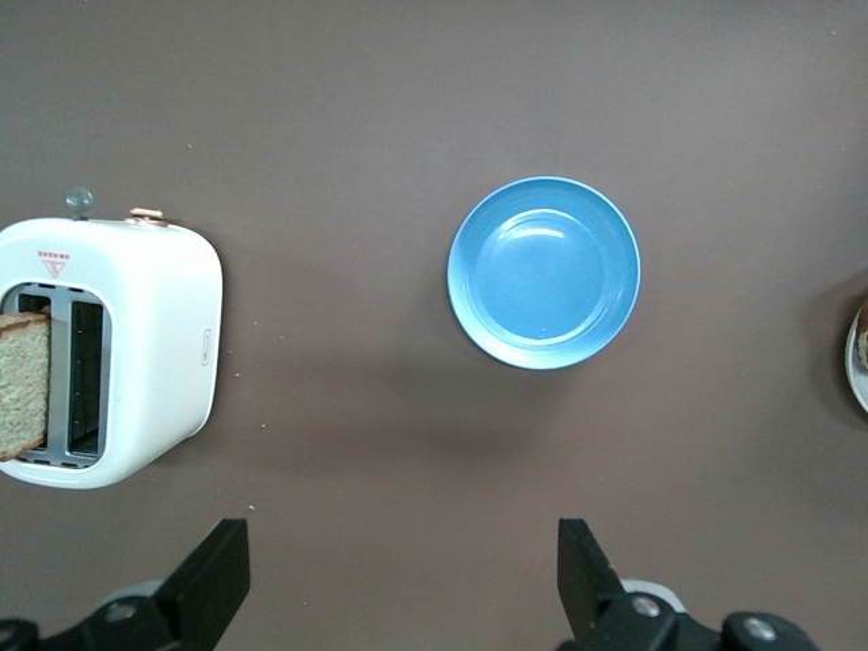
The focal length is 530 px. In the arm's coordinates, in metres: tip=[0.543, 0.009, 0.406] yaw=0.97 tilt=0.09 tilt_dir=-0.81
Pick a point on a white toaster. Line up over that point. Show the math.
White toaster: pixel (130, 288)
Spot straight below the gripper: (436, 320)
Gap right in the image: about -0.236 m
Gap up in the image: about 0.056 m
Image right, in the arm's axes = (cos(yaw), sin(yaw)) = (cos(0.97), sin(0.97)) = (0.565, 0.825)
Image up, in the arm's axes = (-sin(yaw), cos(yaw)) = (-0.825, 0.565)
Move = gap right * image right + gap up * image up = -0.236 * (0.565, 0.825) + 0.056 * (-0.825, 0.565) = (-0.180, -0.163) m
Goal = tip + move = (0.543, 0.009) + (-0.180, -0.163) = (0.363, -0.154) m
Distance to move = sqrt((-0.180)^2 + (-0.163)^2) = 0.243 m
Already lined up (within 0.02 m)? 0.243 >= 0.02, so no
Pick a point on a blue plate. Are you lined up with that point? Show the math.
Blue plate: pixel (544, 258)
Spot straight below the gripper: (436, 320)
Gap right in the image: about 0.115 m
Gap up in the image: about 0.066 m
Image right, in the arm's axes = (cos(yaw), sin(yaw)) = (cos(0.97), sin(0.97)) = (0.565, 0.825)
Image up, in the arm's axes = (-sin(yaw), cos(yaw)) = (-0.825, 0.565)
Move = gap right * image right + gap up * image up = 0.115 * (0.565, 0.825) + 0.066 * (-0.825, 0.565) = (0.011, 0.132) m
Goal = tip + move = (0.543, 0.009) + (0.011, 0.132) = (0.554, 0.141) m
Distance to move = sqrt(0.011^2 + 0.132^2) = 0.132 m
Lined up (within 0.02 m)? 0.132 >= 0.02, so no
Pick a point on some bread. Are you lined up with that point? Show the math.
Bread: pixel (25, 331)
Spot straight below the gripper: (436, 320)
Gap right in the image: about -0.308 m
Gap up in the image: about 0.025 m (as if seen from straight overhead; perspective puts the point's pixel below the landing spot)
Image right, in the arm's axes = (cos(yaw), sin(yaw)) = (cos(0.97), sin(0.97)) = (0.565, 0.825)
Image up, in the arm's axes = (-sin(yaw), cos(yaw)) = (-0.825, 0.565)
Move = gap right * image right + gap up * image up = -0.308 * (0.565, 0.825) + 0.025 * (-0.825, 0.565) = (-0.195, -0.240) m
Goal = tip + move = (0.543, 0.009) + (-0.195, -0.240) = (0.348, -0.231) m
Distance to move = sqrt((-0.195)^2 + (-0.240)^2) = 0.309 m
Lined up (within 0.02 m)? 0.309 >= 0.02, so no
